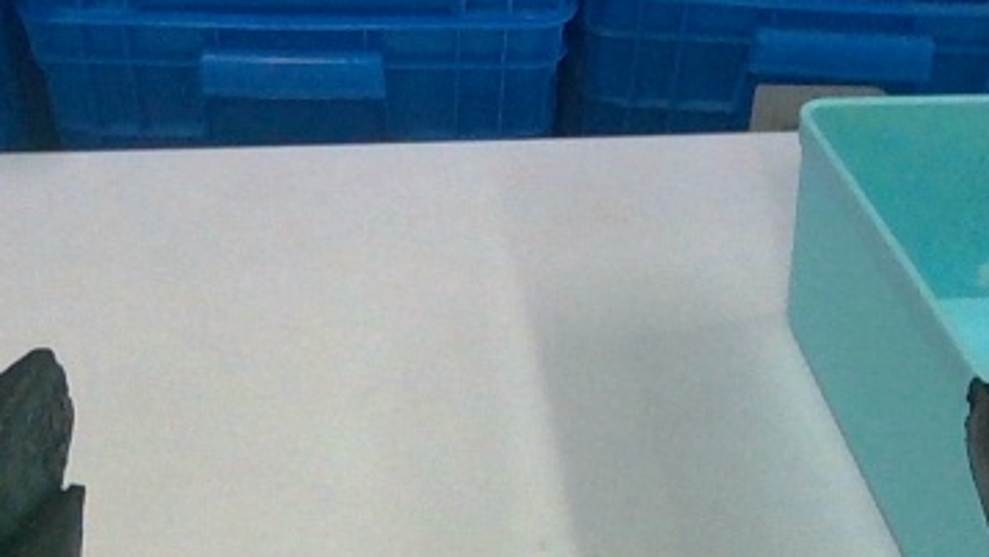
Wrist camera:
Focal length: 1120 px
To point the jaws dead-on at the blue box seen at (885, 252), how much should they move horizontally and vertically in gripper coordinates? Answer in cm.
Right by 13.7 cm / down by 15.3 cm.
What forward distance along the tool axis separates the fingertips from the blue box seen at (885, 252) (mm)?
213 mm.
